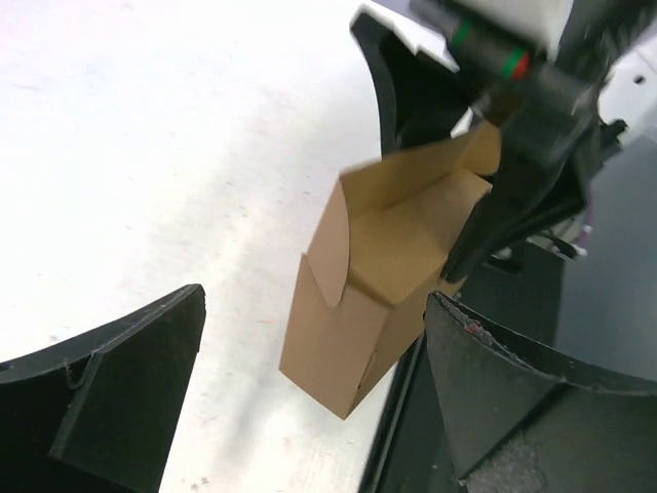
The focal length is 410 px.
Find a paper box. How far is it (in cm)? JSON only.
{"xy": [354, 308], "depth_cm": 19.1}
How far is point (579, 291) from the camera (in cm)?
46.0
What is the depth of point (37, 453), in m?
0.066
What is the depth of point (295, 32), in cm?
53.7
